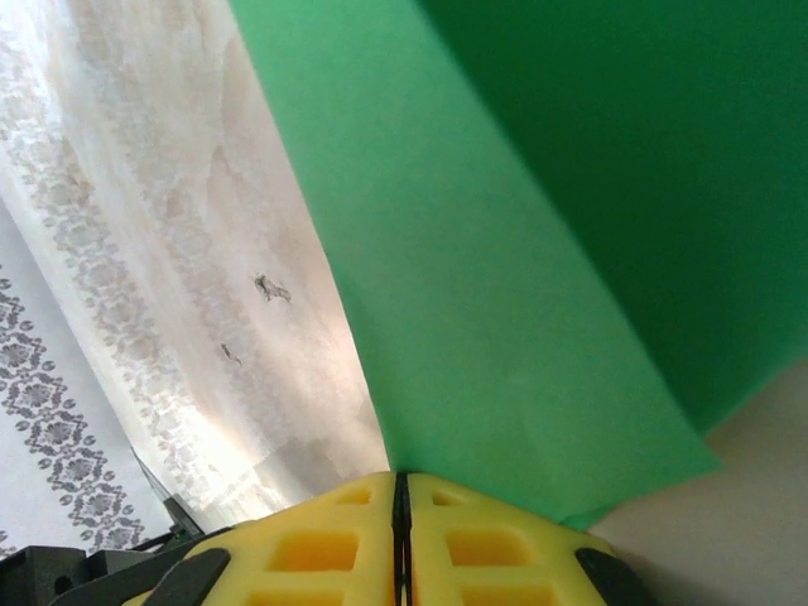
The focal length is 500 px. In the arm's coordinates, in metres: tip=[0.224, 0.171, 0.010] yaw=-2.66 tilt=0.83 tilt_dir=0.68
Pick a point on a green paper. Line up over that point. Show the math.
Green paper: at (505, 253)
Spot straight below the gripper: (422, 483)
Offset right in the picture ≈ 0.012 m
Offset up in the picture ≈ 0.055 m
Picture right, in the arm's axes = (cos(yaw), sin(yaw)) = (cos(-2.66), sin(-2.66)) = (-0.886, -0.463)
Picture up, in the arm's axes = (-sin(yaw), cos(yaw)) = (0.463, -0.886)
Move = offset right × picture right + offset up × picture up = 0.012 × (-0.886, -0.463) + 0.055 × (0.463, -0.886) = (0.015, -0.054) m
Target = tip + move = (0.224, 0.171) + (0.015, -0.054) = (0.239, 0.117) m
Length of the move = √(0.015² + (-0.054)²) = 0.056 m
Lined up before moving (within 0.02 m)? 0.056 ≥ 0.02, so no
